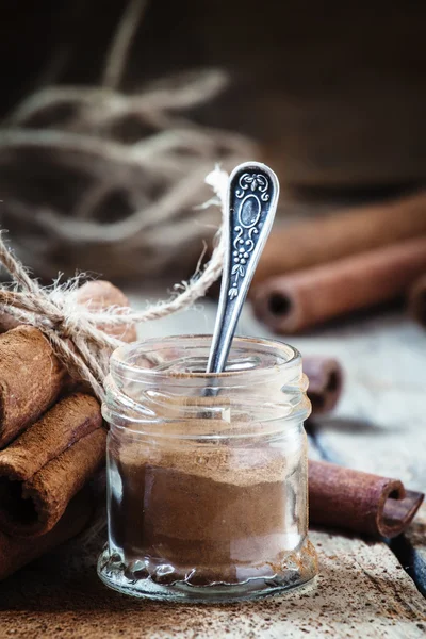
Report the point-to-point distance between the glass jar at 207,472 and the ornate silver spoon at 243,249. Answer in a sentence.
The direct distance between the glass jar at 207,472 and the ornate silver spoon at 243,249 works out to 55 mm.
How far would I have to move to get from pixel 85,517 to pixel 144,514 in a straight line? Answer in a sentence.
As the crow flies, pixel 85,517 to pixel 144,514 is 39 mm.
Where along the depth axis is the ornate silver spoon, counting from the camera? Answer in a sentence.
The z-distance from the camera to the ornate silver spoon is 323 mm.
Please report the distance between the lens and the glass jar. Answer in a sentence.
The range from the camera to the glass jar is 303 mm.
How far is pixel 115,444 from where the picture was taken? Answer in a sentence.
From the viewpoint of this photo, pixel 115,444 is 320 mm away.
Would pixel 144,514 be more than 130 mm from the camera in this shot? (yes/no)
yes
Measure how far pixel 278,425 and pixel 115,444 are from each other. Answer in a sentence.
The vector from pixel 278,425 to pixel 115,444 has a length of 39 mm.
